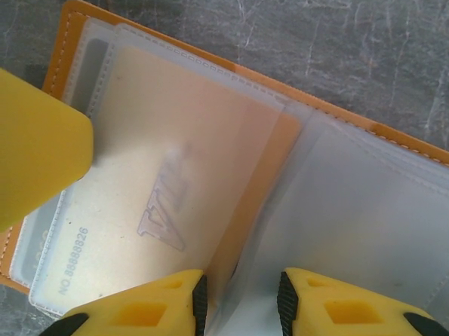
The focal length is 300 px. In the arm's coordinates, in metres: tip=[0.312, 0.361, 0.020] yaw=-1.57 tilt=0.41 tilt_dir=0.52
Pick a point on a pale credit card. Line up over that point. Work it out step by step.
Pale credit card: pixel (143, 210)
Spot straight below the gripper: (245, 280)
Error right in the image ≈ -0.031 m
Error up in the image ≈ 0.022 m
Image right, in the arm's axes = (cos(yaw), sin(yaw)) = (cos(-1.57), sin(-1.57)) = (0.001, -1.000)
Image up, in the arm's axes = (-sin(yaw), cos(yaw)) = (1.000, 0.001)
Move = error right × image right + error up × image up = -0.031 × (0.001, -1.000) + 0.022 × (1.000, 0.001) = (0.022, 0.031) m
Goal = tip + move = (0.312, 0.361) + (0.022, 0.031) = (0.334, 0.392) m
Distance to move = √(0.022² + 0.031²) = 0.038 m
Lined up to begin with (within 0.02 m)? 0.038 ≥ 0.02, so no
